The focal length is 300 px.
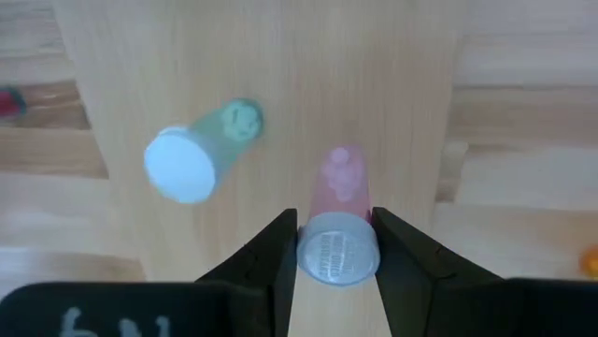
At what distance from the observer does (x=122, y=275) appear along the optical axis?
302mm

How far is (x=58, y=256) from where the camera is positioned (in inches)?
12.09

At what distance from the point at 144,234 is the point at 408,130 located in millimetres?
182

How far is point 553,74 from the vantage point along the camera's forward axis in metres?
0.162

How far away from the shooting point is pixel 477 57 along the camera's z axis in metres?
0.164

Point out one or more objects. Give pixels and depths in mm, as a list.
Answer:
- green bottle (201,151): 99 mm

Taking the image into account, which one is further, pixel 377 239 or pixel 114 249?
pixel 114 249

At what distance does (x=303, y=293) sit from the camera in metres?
0.206

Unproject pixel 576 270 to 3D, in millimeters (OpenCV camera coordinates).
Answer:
(194, 71, 212)

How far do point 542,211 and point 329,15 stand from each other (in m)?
0.185

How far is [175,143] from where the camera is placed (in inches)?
3.93

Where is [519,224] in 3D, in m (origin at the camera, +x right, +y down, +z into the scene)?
(0.148, 0.037, 0.203)

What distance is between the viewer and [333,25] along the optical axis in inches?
5.22

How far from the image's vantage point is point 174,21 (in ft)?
0.470

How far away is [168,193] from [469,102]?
0.546 ft

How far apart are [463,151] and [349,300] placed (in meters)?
0.120

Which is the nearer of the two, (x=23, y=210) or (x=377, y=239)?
(x=377, y=239)
